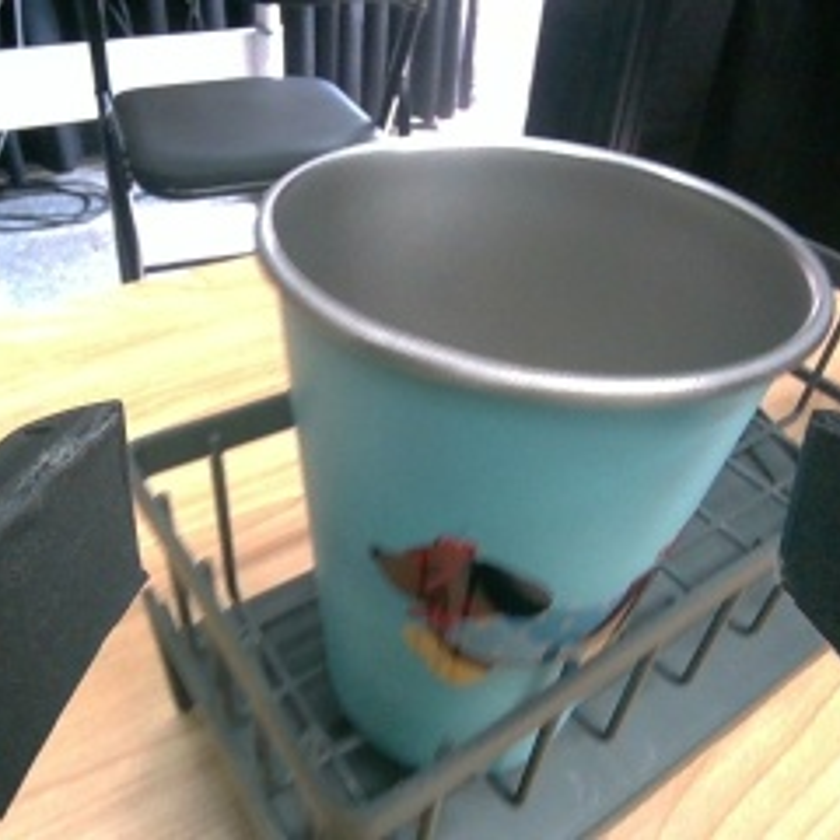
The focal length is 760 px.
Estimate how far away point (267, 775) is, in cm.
17.9
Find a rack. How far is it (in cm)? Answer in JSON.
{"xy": [565, 792], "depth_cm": 19.1}
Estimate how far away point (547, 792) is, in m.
0.190
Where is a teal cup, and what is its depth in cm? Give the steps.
Pixel: (551, 306)
Opposite edges: (523, 141), (604, 638)
Span in the image = √((604 - 523)² + (638 - 141)²) = 504 px
Physical span ≈ 9.7 cm
Depth = focal length · physical span / span in the image = 760 · 9.7 / 504 = 14.6 cm
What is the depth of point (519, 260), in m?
0.157
